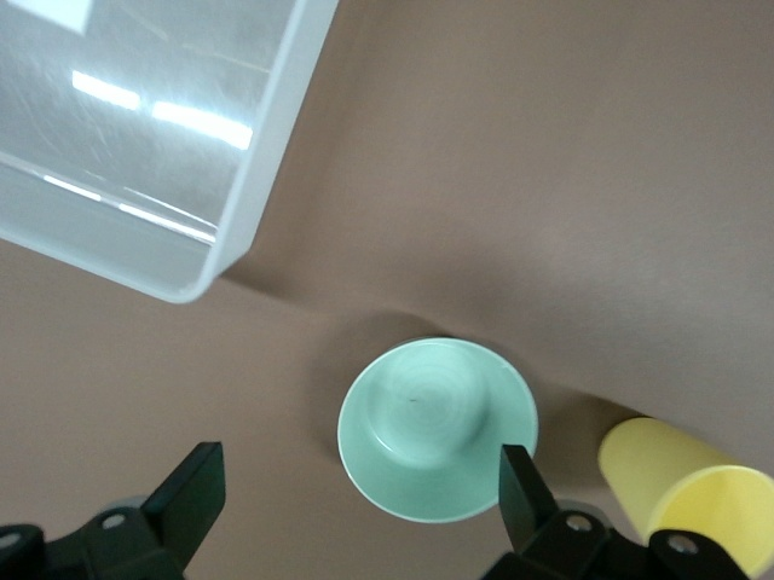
Q1. Relative to my fingertips, how far to the side is the white sticker seen at (74, 21)?
1: right 17.3 centimeters 2: left 17.3 centimeters
A1. 2

Q2. Relative to my fingertips, how far to the side is the cup seen at (428, 416)?
1: right 3.6 centimeters 2: left 3.6 centimeters
A2. 1

Q3. Tool tip moves 30 centimeters along its heading. Still short of the cup seen at (428, 416) afterwards?
1: No 2: Yes
A3. 1

Q4. Approach-axis distance from fingertips to the white sticker seen at (74, 21), please.
1: 3.1 centimeters 2: 24.4 centimeters 3: 6.2 centimeters 4: 12.3 centimeters
A4. 4

Q5. in gripper frame, up/down to the white sticker seen at (74, 21)?
1: down 21.1 centimeters 2: up 21.1 centimeters
A5. 2

